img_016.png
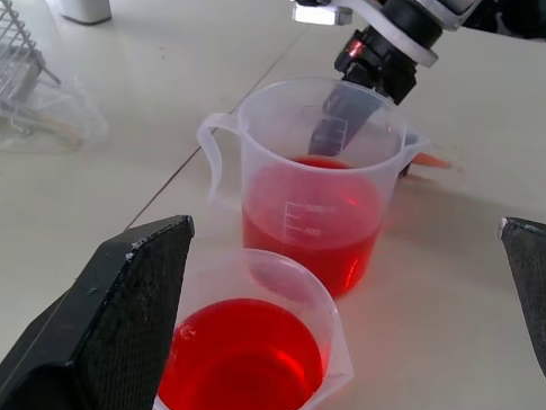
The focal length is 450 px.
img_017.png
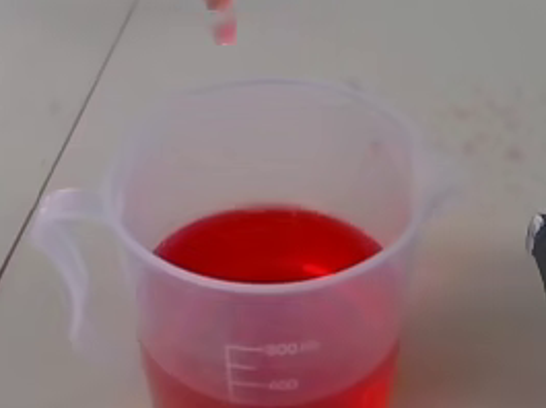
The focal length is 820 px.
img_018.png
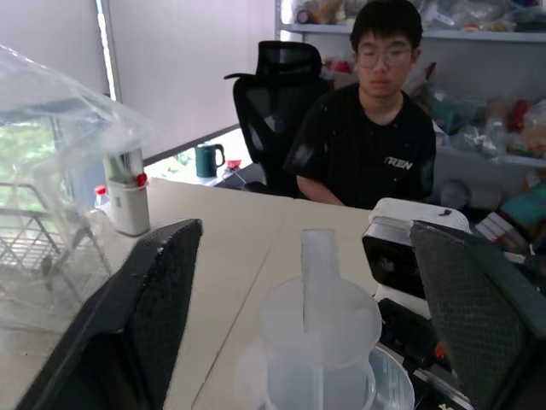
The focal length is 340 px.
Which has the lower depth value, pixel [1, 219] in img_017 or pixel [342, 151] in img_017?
Pixel [342, 151] in img_017.
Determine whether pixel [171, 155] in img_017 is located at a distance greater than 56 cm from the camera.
No.
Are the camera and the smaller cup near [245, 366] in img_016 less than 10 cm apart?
No.
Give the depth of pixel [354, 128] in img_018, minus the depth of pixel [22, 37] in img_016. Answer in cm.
64.9 cm.
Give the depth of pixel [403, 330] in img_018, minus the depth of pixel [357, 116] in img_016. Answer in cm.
-9.7 cm.
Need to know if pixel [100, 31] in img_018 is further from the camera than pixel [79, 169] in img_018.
Yes.
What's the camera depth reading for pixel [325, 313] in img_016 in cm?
17.8 cm.
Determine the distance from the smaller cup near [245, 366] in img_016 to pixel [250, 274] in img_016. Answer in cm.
5.0 cm.
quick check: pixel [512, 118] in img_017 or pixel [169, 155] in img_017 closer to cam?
Pixel [169, 155] in img_017.
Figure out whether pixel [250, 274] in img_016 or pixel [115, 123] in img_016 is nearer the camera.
Pixel [250, 274] in img_016.
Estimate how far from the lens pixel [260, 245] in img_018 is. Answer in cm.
60.1 cm.
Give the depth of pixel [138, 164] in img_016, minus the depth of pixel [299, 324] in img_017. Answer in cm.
14.6 cm.
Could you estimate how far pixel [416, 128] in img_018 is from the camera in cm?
102.5 cm.
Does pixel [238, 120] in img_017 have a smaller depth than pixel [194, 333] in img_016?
No.
